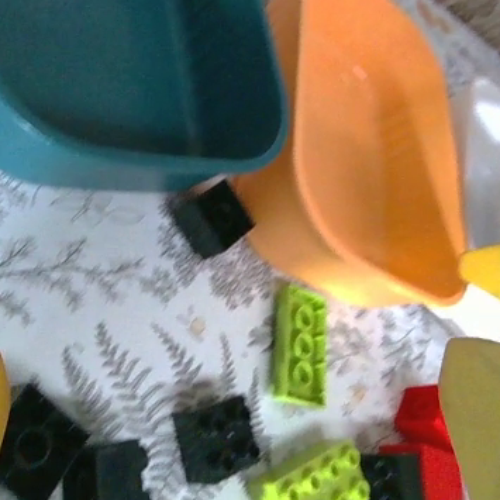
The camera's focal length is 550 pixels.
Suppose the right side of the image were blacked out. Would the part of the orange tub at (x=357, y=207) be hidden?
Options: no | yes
yes
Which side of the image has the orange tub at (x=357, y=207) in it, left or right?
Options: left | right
right
